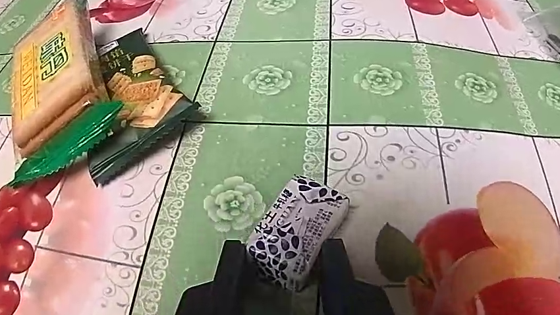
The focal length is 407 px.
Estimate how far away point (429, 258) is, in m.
0.126
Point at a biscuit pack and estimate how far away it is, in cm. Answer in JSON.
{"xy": [56, 76], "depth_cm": 15.4}
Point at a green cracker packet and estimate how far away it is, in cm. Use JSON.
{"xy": [143, 96], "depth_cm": 16.7}
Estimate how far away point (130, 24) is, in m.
0.226
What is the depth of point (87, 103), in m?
0.145
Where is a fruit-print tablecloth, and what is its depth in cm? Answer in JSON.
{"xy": [334, 90], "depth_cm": 17.8}
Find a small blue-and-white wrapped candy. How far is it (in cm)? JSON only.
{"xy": [299, 235], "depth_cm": 11.9}
